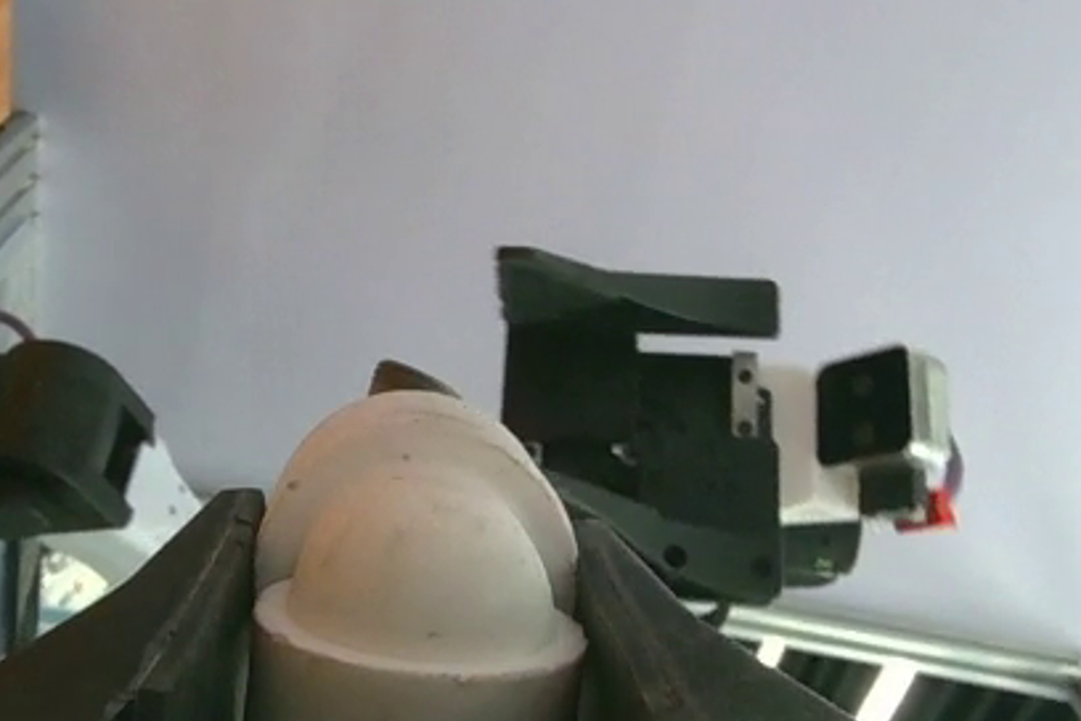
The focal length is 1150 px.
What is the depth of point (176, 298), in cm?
84.6
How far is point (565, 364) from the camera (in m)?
0.409
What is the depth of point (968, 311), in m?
0.813
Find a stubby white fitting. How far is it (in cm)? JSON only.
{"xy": [411, 698], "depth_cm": 10.1}
